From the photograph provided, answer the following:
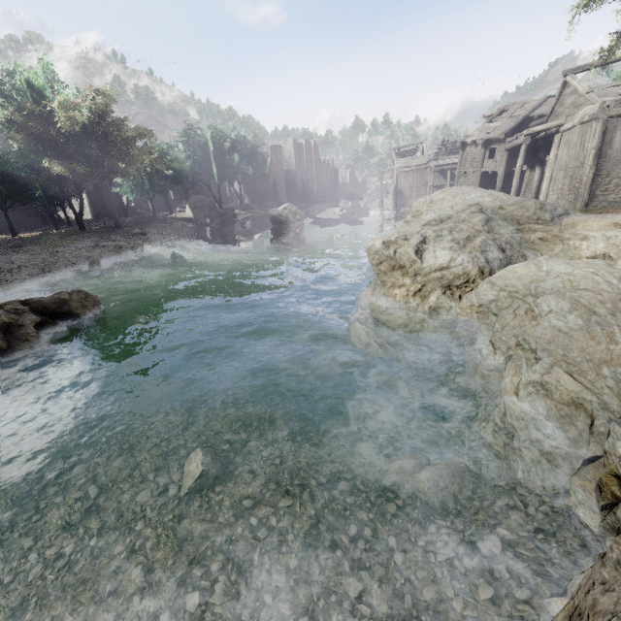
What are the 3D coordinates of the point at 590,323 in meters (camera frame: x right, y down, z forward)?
(5.13, 0.24, 5.69)

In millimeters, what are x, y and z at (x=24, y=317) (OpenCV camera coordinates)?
(-8218, 209, 8930)

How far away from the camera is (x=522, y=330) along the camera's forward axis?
661 centimetres

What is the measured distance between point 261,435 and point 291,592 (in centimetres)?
285

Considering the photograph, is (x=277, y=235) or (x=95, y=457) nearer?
(x=95, y=457)

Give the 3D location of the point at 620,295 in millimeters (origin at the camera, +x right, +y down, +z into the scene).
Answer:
(5991, -291, 6000)

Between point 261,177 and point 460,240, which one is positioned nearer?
point 460,240

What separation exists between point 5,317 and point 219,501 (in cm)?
793

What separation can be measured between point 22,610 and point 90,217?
169ft

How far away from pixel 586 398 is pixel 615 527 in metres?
2.10

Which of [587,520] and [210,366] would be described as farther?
[210,366]

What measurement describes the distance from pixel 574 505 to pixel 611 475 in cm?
62

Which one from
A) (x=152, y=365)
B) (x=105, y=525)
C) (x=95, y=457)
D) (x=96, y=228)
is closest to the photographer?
(x=105, y=525)

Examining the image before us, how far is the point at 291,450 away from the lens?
19.5 ft

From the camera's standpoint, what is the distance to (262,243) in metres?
27.8

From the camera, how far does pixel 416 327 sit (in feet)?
31.4

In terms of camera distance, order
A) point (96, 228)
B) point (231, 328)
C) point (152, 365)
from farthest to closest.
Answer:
point (96, 228), point (231, 328), point (152, 365)

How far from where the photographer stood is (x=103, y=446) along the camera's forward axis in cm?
638

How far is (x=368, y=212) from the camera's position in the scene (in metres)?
55.2

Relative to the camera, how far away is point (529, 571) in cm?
362

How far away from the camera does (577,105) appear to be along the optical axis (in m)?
19.5

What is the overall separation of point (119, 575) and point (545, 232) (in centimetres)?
1359

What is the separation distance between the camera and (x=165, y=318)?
13.4 m
